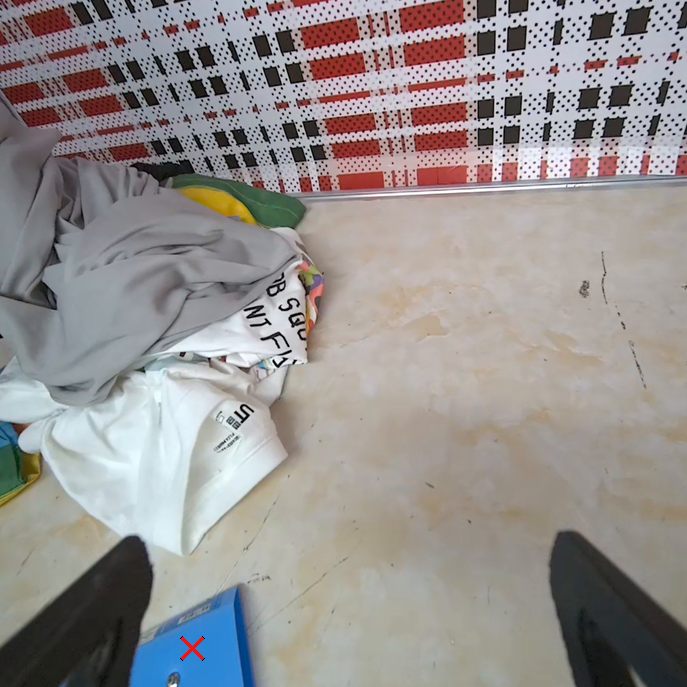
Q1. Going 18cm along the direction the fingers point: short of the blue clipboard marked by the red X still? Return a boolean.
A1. False

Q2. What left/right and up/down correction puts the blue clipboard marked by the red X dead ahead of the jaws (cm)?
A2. Left 9.6cm, then down 19.7cm

